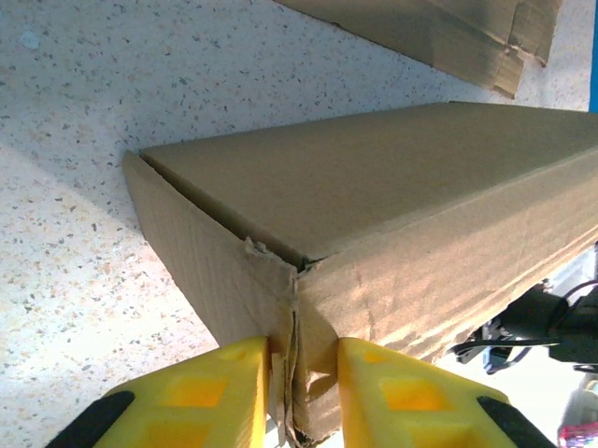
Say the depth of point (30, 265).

18.5 cm.

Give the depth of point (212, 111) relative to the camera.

22.4 cm.

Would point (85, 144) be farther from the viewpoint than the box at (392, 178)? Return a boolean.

True

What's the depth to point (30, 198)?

18.1 cm.

